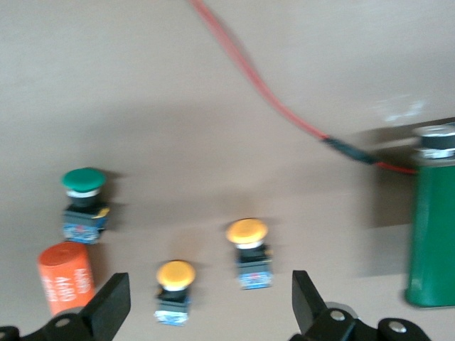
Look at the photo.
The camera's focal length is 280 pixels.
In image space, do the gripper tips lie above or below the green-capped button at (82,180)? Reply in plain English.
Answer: The gripper tips appear below the green-capped button at (82,180) in the picture.
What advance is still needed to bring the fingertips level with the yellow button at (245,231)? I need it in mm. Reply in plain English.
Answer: Counting only the direction the gripper points, the yellow button at (245,231) is ahead of the jaw tips by 132 mm.
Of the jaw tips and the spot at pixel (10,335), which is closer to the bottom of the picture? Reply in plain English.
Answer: The spot at pixel (10,335) is nearer the bottom of the picture than the jaw tips.
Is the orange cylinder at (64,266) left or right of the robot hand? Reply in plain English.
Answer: Relative to the end effector, the orange cylinder at (64,266) falls on the left.
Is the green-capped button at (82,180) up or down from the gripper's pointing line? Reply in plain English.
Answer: For pointing at the green-capped button at (82,180), the required vertical shift in gripper coordinates is up.
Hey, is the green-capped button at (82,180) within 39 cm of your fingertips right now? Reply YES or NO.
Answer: YES.
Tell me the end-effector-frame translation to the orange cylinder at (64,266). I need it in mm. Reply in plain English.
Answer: The TCP reaches the orange cylinder at (64,266) after a tool-frame translation of 171 mm to the left, 51 mm down and 131 mm forward.
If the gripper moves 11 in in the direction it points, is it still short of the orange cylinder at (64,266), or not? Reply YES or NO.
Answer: NO.
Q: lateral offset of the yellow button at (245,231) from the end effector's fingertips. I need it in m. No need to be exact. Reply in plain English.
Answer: With respect to the gripper tips, the lateral displacement of the yellow button at (245,231) is 0.03 m to the right.
